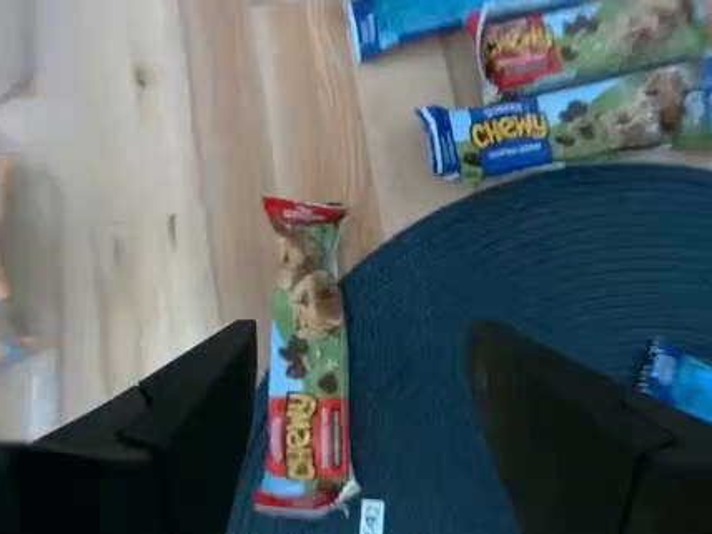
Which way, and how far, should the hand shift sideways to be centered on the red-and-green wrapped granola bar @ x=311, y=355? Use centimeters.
1.2 cm left

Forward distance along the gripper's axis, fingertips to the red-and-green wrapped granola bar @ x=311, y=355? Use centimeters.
around 9.2 cm

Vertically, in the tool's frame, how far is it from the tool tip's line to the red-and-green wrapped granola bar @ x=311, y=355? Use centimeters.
5.7 cm down

